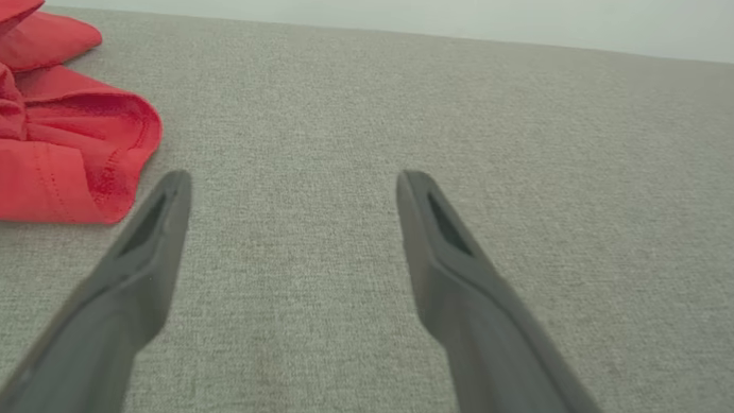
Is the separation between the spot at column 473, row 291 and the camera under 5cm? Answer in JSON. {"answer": false}
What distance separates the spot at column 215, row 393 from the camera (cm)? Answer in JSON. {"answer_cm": 18.8}
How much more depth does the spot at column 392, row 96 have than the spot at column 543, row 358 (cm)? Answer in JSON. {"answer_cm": 27.0}
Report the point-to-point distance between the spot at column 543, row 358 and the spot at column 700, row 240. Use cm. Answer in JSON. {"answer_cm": 27.8}
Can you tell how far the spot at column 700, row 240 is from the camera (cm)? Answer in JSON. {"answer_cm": 30.4}
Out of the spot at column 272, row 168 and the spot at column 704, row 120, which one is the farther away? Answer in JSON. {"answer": "spot at column 704, row 120"}
